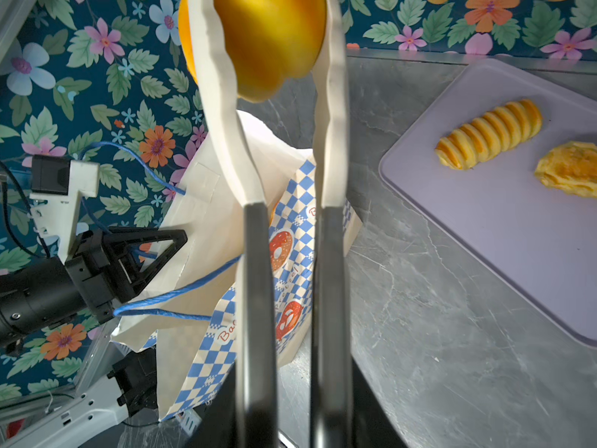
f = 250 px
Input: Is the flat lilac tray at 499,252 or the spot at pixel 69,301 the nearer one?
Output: The spot at pixel 69,301
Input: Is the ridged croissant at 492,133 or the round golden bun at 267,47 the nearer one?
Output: The round golden bun
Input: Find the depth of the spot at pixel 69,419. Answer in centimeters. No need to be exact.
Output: 37 cm
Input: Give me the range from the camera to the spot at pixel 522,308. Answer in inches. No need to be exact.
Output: 14 in
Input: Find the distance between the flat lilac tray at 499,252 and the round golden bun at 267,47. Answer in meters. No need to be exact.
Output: 0.44 m
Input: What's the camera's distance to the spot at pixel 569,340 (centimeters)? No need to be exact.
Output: 34 cm
